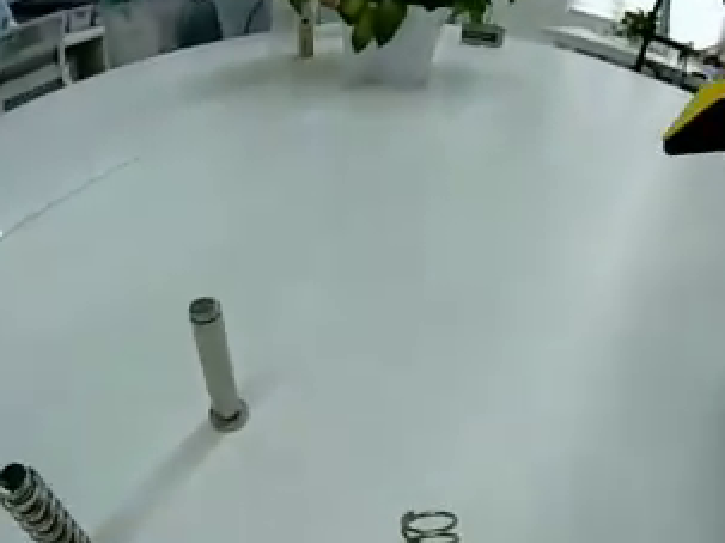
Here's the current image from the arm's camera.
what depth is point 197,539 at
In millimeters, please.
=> 153 millimeters
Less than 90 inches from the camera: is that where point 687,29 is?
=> no
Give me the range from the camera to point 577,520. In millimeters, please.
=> 159 millimeters
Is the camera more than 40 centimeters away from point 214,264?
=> no
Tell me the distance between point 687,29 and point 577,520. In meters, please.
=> 4.663 meters
